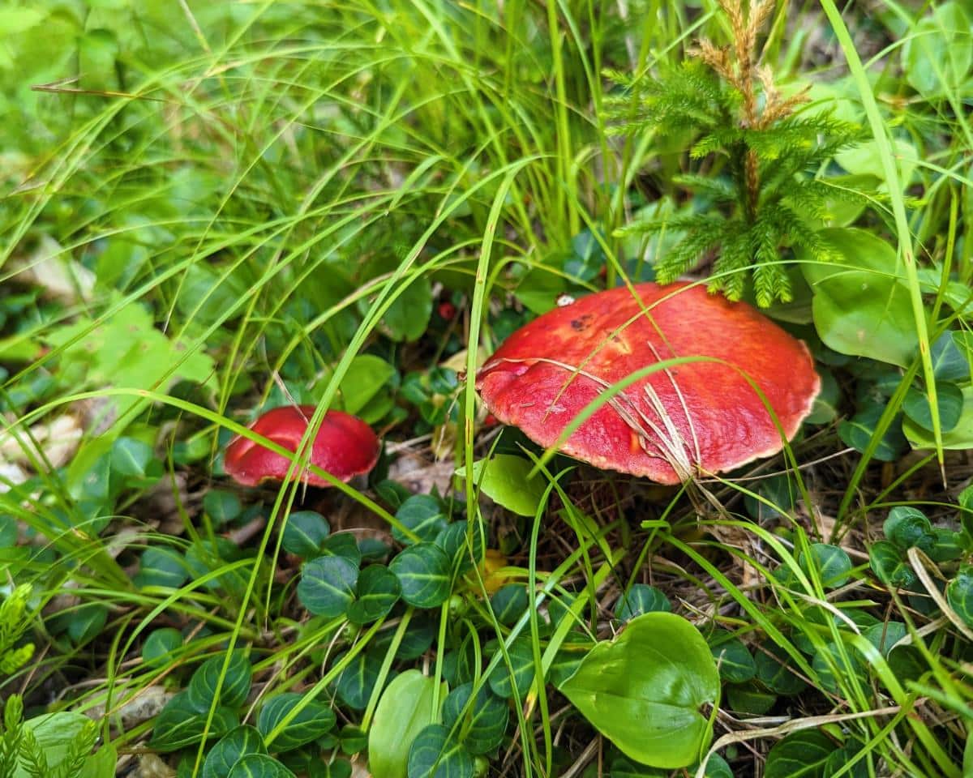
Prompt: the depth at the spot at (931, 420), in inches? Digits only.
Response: 7.7

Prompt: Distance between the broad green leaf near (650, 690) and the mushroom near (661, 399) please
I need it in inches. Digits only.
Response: 2.6

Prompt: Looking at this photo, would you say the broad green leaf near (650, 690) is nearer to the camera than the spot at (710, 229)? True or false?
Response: true

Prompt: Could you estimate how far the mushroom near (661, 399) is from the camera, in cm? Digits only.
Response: 18.2

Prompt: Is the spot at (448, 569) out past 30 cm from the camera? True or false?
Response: false

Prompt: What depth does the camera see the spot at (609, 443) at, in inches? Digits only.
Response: 7.1

